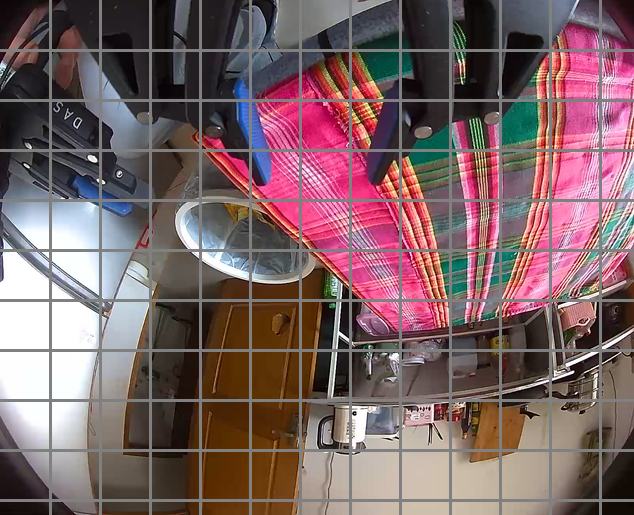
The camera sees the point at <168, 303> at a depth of two hundred seventy-two centimetres.
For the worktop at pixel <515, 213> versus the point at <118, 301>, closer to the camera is the worktop at pixel <515, 213>.
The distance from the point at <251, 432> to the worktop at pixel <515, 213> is one hundred thirty-nine centimetres.
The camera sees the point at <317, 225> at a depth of twenty-four centimetres.
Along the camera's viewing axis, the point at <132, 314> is one hundred seventy-eight centimetres out.
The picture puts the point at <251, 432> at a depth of ninety-five centimetres.
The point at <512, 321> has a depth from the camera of ninety-eight centimetres.
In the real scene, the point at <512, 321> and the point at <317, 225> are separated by one hundred thirty-six centimetres, point to point.
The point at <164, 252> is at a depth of one hundred fifty-two centimetres.
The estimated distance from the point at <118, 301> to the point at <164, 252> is ninety-two centimetres.
